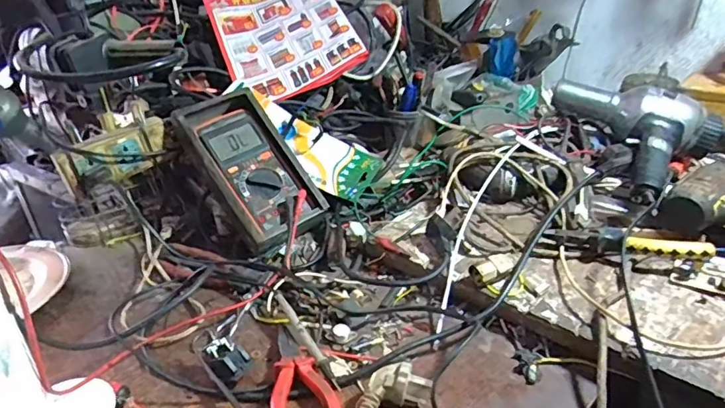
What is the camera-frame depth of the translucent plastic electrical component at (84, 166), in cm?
60.5
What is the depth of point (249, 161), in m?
0.620
